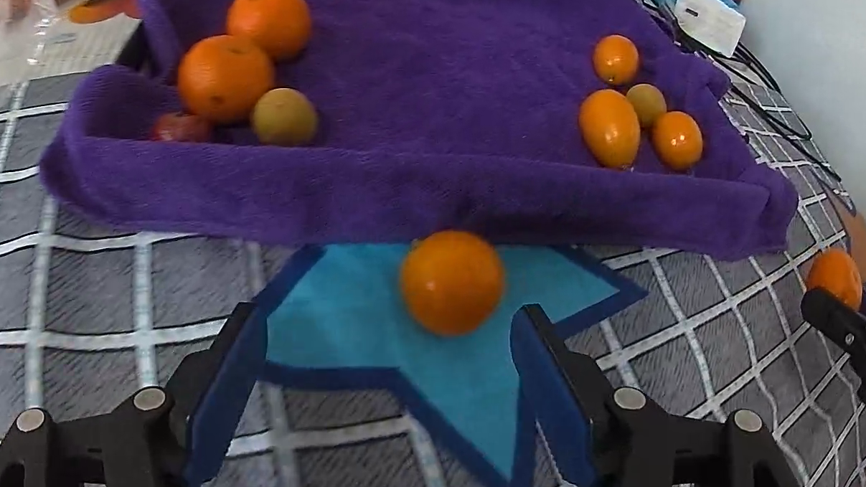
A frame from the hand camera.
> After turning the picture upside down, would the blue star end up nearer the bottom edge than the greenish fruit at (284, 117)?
no
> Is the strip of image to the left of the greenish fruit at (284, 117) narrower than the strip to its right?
yes
